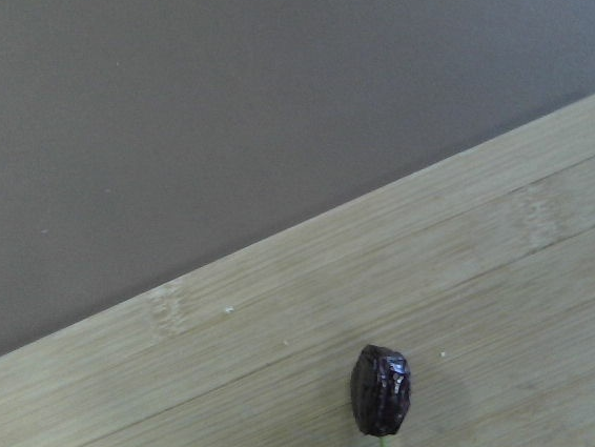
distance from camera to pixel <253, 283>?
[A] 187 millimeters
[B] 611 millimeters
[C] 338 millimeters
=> A
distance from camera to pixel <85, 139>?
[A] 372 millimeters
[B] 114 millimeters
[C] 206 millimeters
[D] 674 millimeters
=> C
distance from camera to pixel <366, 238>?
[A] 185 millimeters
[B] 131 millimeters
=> A
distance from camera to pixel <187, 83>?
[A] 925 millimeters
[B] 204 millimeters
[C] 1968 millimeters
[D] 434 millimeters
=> B
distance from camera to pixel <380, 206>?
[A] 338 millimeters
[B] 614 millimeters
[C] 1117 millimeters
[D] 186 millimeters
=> D
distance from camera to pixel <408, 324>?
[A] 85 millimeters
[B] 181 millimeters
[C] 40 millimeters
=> B
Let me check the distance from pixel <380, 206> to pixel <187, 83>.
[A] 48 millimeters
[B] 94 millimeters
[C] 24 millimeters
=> B
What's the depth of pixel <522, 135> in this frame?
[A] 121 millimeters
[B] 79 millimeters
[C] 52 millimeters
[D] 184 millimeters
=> D
